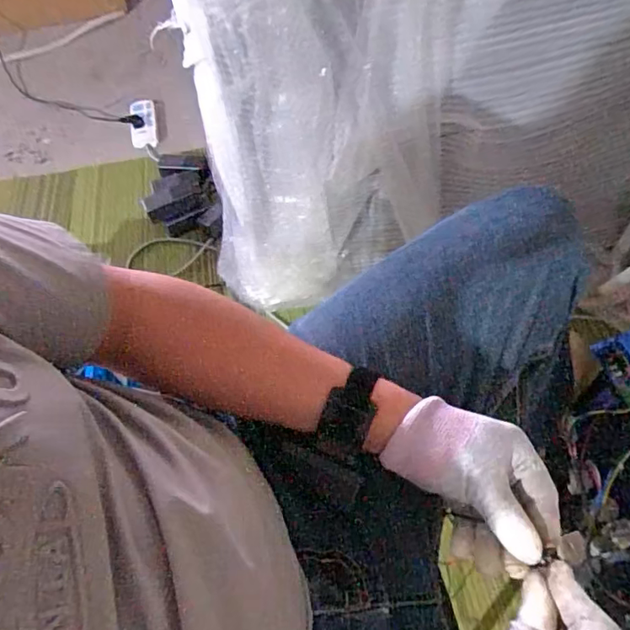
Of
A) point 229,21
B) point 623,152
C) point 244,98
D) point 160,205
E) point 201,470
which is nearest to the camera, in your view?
point 201,470

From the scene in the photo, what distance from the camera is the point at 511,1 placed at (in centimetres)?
73.7

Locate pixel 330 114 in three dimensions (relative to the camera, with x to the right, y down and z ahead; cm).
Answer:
(2.4, -30.3, 78.9)

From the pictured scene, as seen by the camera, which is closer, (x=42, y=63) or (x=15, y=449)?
(x=15, y=449)

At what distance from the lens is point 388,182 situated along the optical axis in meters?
0.925

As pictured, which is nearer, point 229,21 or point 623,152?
point 229,21

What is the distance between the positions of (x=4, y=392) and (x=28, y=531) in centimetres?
6.3

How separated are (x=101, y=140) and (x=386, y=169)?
98.8 cm

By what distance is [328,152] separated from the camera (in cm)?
84.2

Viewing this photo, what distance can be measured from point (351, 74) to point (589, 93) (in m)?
0.395

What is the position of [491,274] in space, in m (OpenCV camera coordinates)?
(0.149, -0.034, 0.440)

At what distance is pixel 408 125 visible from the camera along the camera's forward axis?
84.6 centimetres

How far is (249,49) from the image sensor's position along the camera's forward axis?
2.319ft

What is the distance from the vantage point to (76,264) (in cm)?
34.7

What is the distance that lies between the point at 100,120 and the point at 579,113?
1.248 metres

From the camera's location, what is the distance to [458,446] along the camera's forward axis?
352 millimetres

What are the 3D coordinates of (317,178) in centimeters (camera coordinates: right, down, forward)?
(0.5, -23.0, 88.2)

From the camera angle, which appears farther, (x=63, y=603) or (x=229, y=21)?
(x=229, y=21)

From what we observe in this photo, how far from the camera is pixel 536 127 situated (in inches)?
33.71

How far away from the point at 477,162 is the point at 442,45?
218 mm

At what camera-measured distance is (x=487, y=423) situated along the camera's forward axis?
0.376 metres

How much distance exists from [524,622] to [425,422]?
12.9 cm

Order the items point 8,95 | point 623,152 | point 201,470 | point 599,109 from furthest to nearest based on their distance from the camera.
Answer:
point 8,95
point 623,152
point 599,109
point 201,470
